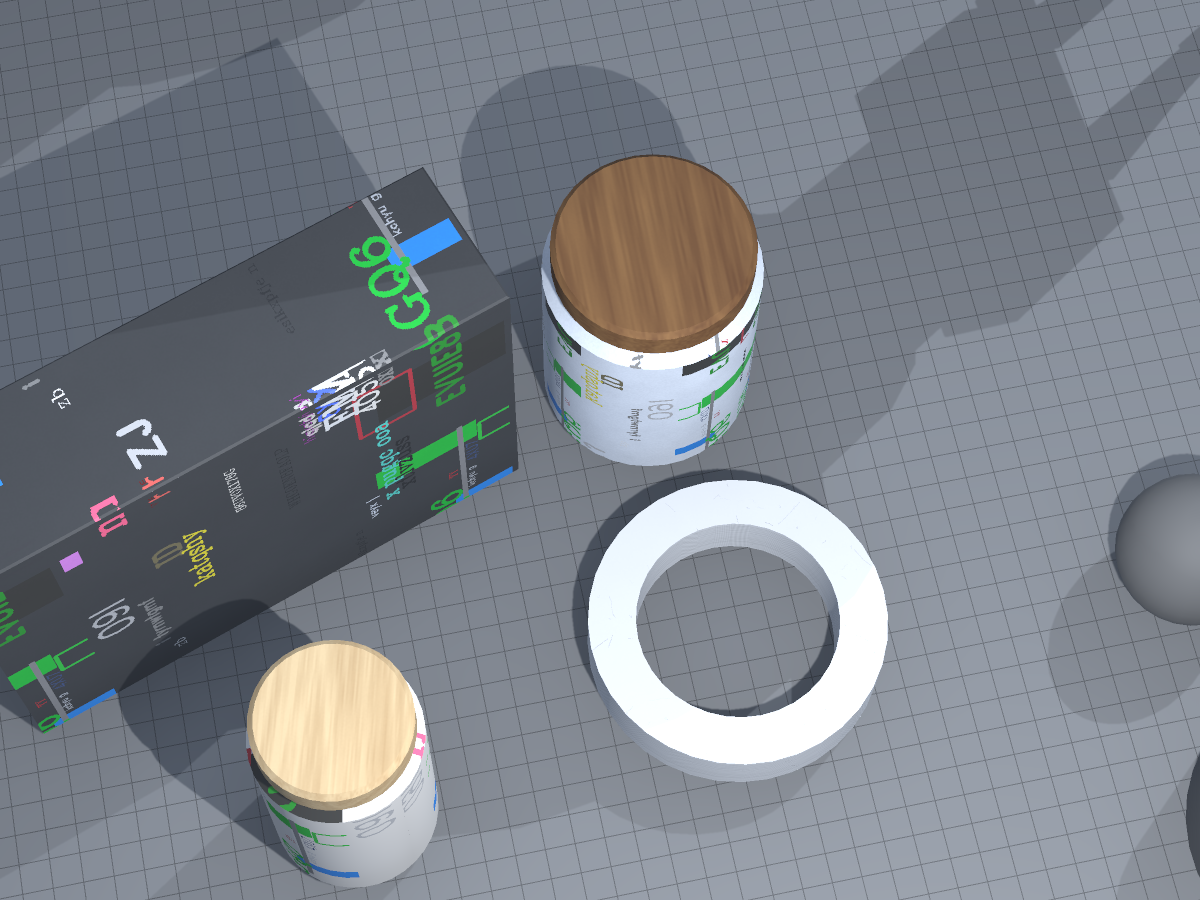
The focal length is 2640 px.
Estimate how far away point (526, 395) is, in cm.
104.1
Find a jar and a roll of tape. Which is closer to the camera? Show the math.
Jar: at (343, 762), depth ≈ 86.1 cm
Roll of tape: at (776, 534), depth ≈ 99.6 cm
Depths: 86.1 < 99.6
Answer: jar
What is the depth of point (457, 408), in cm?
94.3
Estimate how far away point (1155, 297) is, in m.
1.06
